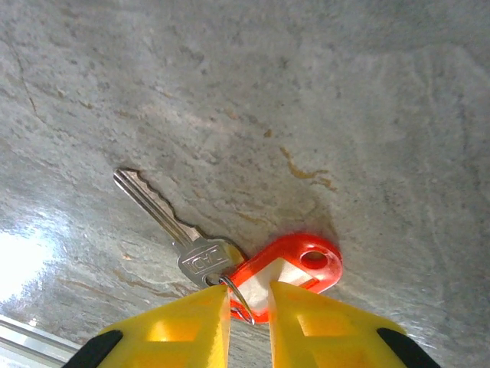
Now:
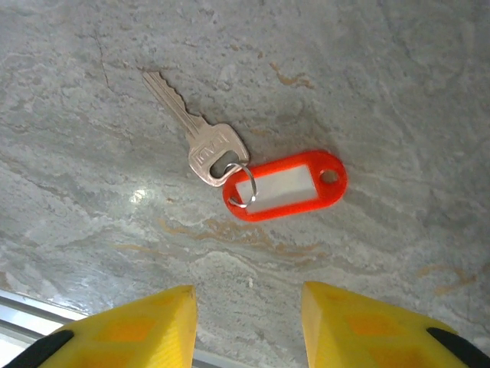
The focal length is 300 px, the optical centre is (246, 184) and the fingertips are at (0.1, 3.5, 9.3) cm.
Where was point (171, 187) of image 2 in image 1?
[129, 244]
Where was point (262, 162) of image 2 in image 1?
[251, 250]
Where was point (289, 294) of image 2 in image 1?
[260, 358]
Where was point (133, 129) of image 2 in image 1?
[77, 174]
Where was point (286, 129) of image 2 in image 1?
[288, 224]
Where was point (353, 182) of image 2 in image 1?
[357, 291]
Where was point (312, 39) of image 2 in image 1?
[349, 134]
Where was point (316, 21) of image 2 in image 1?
[361, 112]
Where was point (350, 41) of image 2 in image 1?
[403, 151]
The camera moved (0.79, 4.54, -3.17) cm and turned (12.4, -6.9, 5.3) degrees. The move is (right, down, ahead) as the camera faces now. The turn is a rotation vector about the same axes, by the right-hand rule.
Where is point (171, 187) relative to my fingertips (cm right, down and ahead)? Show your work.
Same point in image 1: (129, 244)
Lens distortion: small
Without the rotation = (129, 244) rotated by (-12.4, 6.9, -5.3) degrees = (171, 321)
Disparity in y = 321 - 187 = 134 px
Pixels from centre = 321 - 184 = 137 px
Depth = (focal length * move down - pixels from centre * move ahead) / disparity = (300 * 4.54 - 137 * (-3.17)) / 134 = (1362 - (-434.29)) / 134 = 1796.29 / 134 = 13.4 cm
Right of the camera = (x - centre x) * depth / focal length = (171 - 246) * 13.4 / 300 = -3.4 cm
Down from the camera = (y - centre y) * depth / focal length = (187 - 184) * 13.4 / 300 = 0.1 cm
From the fingertips = (right, down, depth) - fingertips = (-3.4, 0.1, 13.4) - (0.1, 3.5, 9.3) = (-3.5, -3.4, 4.1) cm
If I closed now, would that point be between the fingertips? no
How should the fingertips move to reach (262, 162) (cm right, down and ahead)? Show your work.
Same point in image 1: (251, 250)
Lens distortion: small
Without the rotation = (251, 250) rotated by (-12.4, 6.9, -5.3) degrees = (299, 321)
Disparity in y = 321 - 162 = 159 px
Pixels from centre = 321 - 184 = 137 px
Depth = (focal length * move down - pixels from centre * move ahead) / disparity = (300 * 4.54 - 137 * (-3.17)) / 159 = (1362 - (-434.29)) / 159 = 1796.29 / 159 = 11.3 cm
Right of the camera = (x - centre x) * depth / focal length = (262 - 246) * 11.3 / 300 = 0.6 cm
Down from the camera = (y - centre y) * depth / focal length = (162 - 184) * 11.3 / 300 = -0.8 cm
From the fingertips = (right, down, depth) - fingertips = (0.6, -0.8, 11.3) - (0.1, 3.5, 9.3) = (0.5, -4.3, 2.0) cm
If I closed now, would that point be between the fingertips? no
